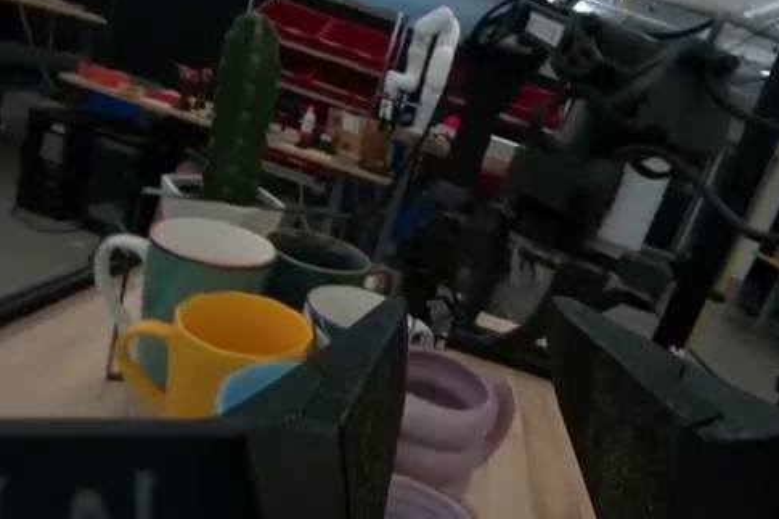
Q1. If an outpainting tool extended the scene outward past the white handle at [126, 243], away from the blue mug at [248, 376], which border would grow, right or left?
A1. Left.

Q2. If the blue mug at [248, 376] were slid straight toward the white handle at [126, 243], would it move left or right across the image?
A2. Left.

Q3. To keep clear of the green mug at [204, 256], which way should the gripper head, right or left, from the camera's view?
A3. Right.

Q4. The green mug at [204, 256] should sit in the middle of the final image. Adding canvas is not allowed, only trimming: which side, right or left?
A4. Right.

